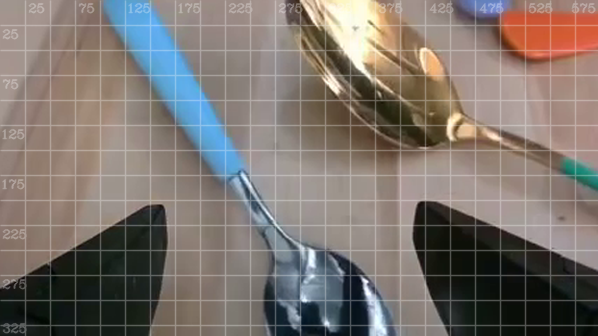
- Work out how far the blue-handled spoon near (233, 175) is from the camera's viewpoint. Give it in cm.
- I'd say 12.8 centimeters.
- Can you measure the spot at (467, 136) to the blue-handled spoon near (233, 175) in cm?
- Just about 7.0 centimeters.
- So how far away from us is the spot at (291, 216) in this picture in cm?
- Approximately 12.9 centimeters.
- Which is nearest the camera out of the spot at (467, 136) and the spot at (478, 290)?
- The nearer one is the spot at (478, 290).
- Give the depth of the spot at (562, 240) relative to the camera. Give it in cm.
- I'd estimate 13.2 centimeters.
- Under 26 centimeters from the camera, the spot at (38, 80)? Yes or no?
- Yes
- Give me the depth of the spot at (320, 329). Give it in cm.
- The spot at (320, 329) sits about 10.8 centimeters away.
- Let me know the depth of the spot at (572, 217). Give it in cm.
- Maybe 13.5 centimeters.
